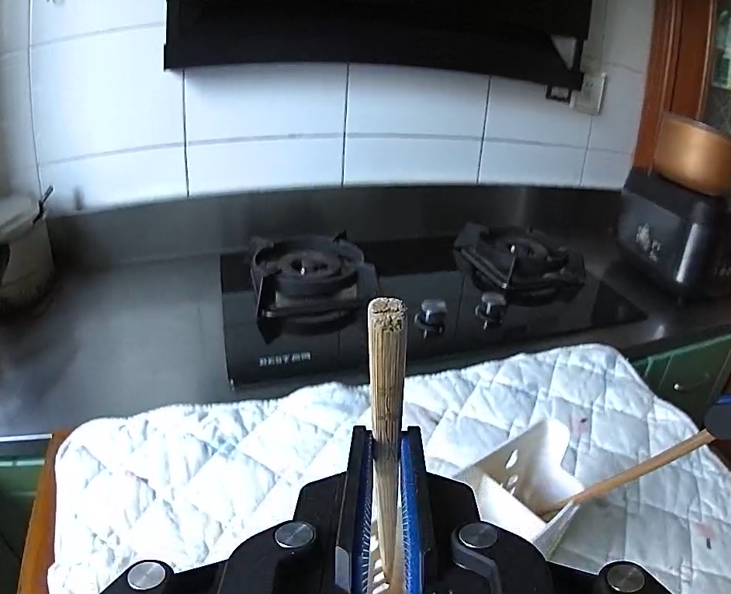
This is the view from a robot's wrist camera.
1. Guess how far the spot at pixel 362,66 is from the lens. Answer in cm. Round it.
92 centimetres
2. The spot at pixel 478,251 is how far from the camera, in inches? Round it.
37 inches
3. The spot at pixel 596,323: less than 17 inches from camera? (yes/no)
no
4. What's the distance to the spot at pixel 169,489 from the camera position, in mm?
417 millimetres
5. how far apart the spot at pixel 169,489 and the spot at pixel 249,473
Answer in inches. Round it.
3 inches
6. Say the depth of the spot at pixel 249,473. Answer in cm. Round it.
45 centimetres
